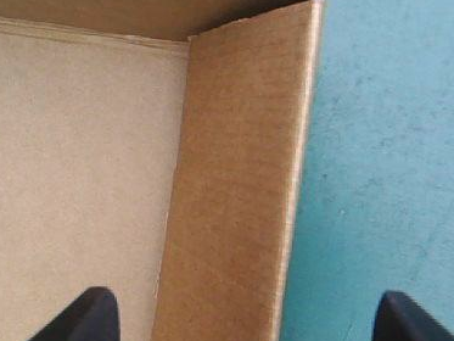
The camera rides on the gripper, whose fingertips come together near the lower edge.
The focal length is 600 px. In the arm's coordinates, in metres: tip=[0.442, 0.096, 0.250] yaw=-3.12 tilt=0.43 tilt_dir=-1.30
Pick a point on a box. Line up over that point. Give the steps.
Box: at (78, 111)
Where the gripper would land: (262, 295)
Offset right in the image: about -0.096 m
Offset up in the image: about 0.069 m
Image right, in the arm's axes = (cos(yaw), sin(yaw)) = (cos(-3.12), sin(-3.12)) = (-1.000, -0.022)
Image up, in the arm's axes = (-sin(yaw), cos(yaw)) = (0.022, -1.000)
Move = offset right * image right + offset up * image up = -0.096 * (-1.000, -0.022) + 0.069 * (0.022, -1.000) = (0.098, -0.067) m
Target = tip + move = (0.442, 0.096) + (0.098, -0.067) = (0.540, 0.029) m
Distance to move = sqrt(0.098^2 + (-0.067)^2) = 0.119 m
Lined up before the move (within 0.02 m)? 0.119 >= 0.02, so no
